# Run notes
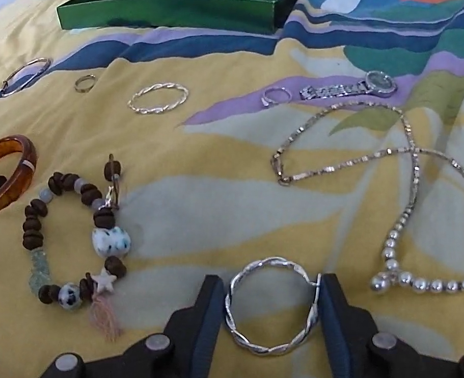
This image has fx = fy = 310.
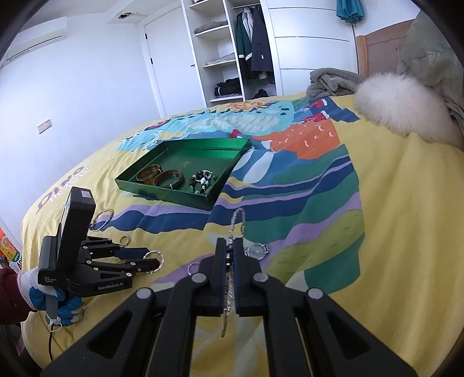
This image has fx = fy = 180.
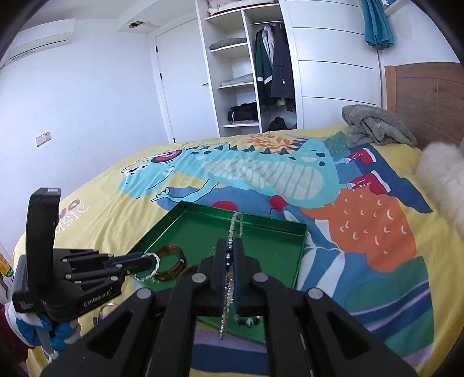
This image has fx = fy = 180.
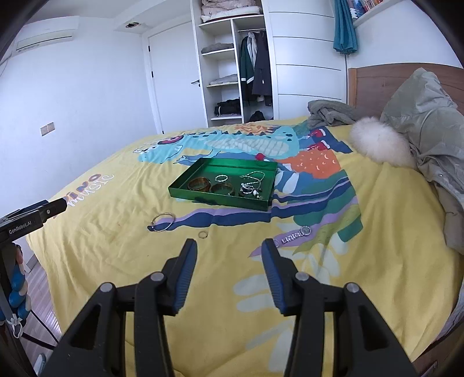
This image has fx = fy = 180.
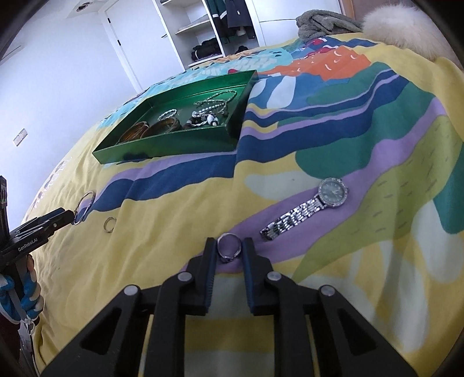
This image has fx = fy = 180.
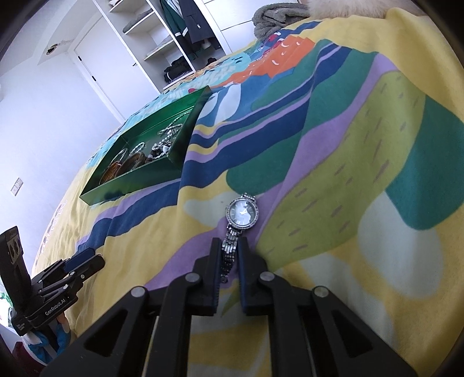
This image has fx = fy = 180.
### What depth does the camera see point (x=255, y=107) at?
It's roughly 193 millimeters from the lens.

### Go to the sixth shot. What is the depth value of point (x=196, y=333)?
Looks like 80 millimeters.

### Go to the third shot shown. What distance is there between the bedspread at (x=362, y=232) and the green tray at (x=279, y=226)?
It comes to 168 millimeters.

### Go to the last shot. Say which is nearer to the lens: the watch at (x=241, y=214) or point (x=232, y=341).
Looks like point (x=232, y=341).

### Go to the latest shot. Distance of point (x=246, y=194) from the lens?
Roughly 129 millimeters from the viewpoint.

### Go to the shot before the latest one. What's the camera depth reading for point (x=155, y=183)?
About 189 millimeters.

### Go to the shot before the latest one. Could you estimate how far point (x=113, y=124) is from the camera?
I'd say 488 millimeters.

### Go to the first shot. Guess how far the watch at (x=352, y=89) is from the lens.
Looks like 193 millimeters.

